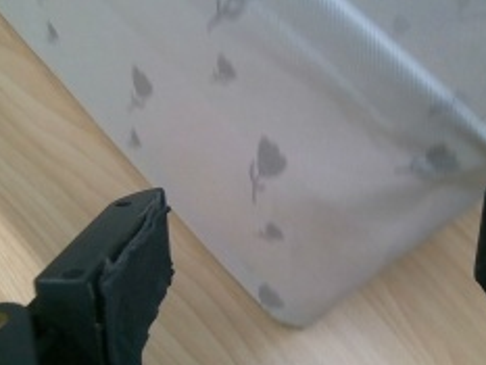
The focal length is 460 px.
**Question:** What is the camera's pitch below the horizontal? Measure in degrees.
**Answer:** ~54°

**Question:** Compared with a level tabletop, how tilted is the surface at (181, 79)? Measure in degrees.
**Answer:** ~88°

